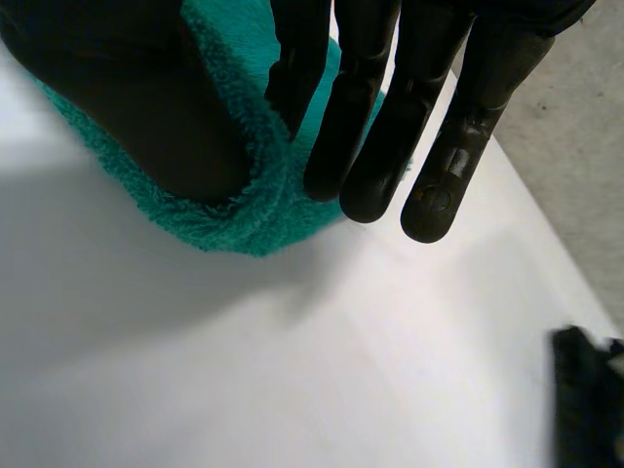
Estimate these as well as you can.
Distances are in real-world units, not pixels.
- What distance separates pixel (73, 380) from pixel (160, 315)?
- About 3 centimetres, straight-line.
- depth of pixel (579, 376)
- Approximately 29 centimetres.
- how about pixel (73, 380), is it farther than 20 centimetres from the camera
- No
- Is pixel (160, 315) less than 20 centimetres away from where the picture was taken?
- Yes
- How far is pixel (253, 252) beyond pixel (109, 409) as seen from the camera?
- Roughly 6 centimetres.
